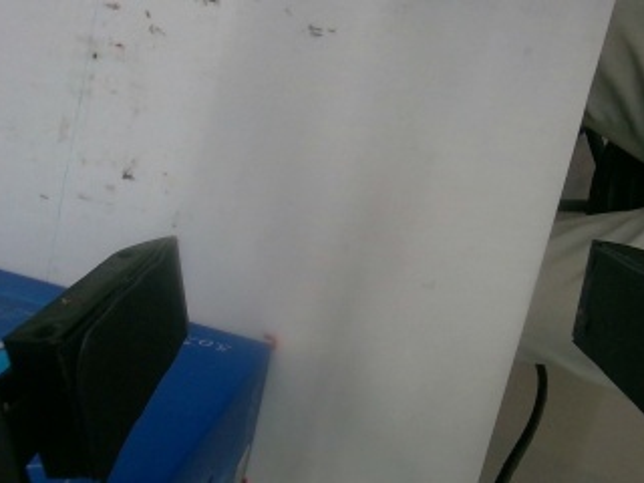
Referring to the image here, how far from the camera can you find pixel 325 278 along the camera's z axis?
0.27 metres

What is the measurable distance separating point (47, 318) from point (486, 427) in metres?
0.26

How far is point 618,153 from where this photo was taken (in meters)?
0.47

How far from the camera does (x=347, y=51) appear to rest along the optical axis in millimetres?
255

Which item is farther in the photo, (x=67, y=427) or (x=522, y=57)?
(x=522, y=57)

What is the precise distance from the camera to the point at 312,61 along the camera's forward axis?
0.26 metres

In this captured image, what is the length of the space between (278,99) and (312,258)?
0.10m

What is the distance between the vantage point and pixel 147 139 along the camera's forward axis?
271mm

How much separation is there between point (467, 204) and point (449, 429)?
137 millimetres

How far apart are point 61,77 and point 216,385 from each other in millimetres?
214

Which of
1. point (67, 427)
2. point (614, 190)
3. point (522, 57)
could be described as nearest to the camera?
point (67, 427)

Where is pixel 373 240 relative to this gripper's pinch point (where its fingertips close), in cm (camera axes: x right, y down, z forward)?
(1.7, -0.8, 14.7)

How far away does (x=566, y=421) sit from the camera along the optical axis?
87.5cm

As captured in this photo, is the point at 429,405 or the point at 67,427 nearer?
the point at 67,427

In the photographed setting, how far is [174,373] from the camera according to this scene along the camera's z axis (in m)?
0.20

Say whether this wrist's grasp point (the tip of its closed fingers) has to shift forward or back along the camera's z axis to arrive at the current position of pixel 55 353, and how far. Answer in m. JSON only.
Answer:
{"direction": "back", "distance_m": 0.053}

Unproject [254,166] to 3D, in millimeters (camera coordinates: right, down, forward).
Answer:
(-40, -45, 265)

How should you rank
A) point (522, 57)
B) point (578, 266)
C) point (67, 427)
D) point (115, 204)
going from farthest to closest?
point (578, 266) → point (115, 204) → point (522, 57) → point (67, 427)

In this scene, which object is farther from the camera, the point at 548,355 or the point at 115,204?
the point at 548,355

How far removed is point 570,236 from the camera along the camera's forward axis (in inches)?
15.95

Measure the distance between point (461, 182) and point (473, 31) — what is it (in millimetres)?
86

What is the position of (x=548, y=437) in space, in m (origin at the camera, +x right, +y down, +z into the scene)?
(0.469, 0.406, 0.883)

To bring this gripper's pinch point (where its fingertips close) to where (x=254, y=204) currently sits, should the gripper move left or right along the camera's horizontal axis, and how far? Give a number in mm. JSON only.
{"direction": "left", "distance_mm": 54}

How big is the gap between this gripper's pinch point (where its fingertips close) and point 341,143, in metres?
0.16

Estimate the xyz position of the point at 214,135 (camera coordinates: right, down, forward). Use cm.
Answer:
(-6.5, -6.4, 26.6)

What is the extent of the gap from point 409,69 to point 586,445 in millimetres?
954

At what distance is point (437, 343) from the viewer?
0.855 feet
